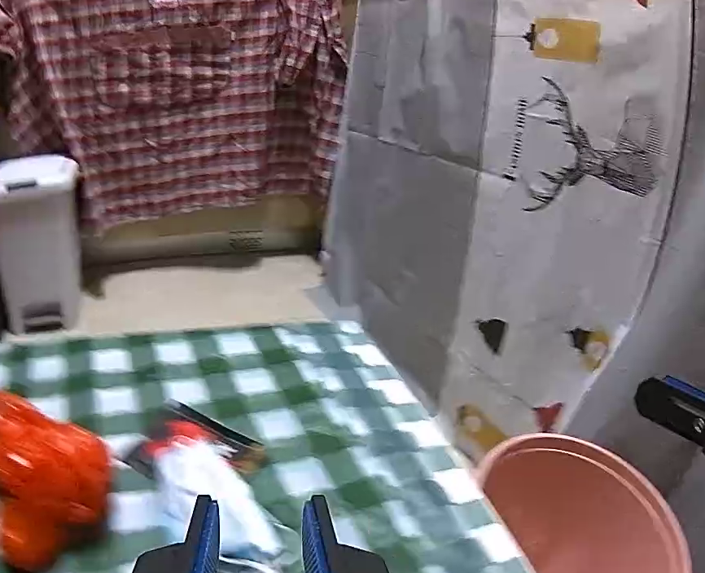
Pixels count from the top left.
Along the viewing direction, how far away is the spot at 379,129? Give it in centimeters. 102.3 centimeters
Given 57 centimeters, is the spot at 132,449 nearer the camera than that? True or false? true
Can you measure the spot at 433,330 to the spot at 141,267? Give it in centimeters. 77.9 centimeters
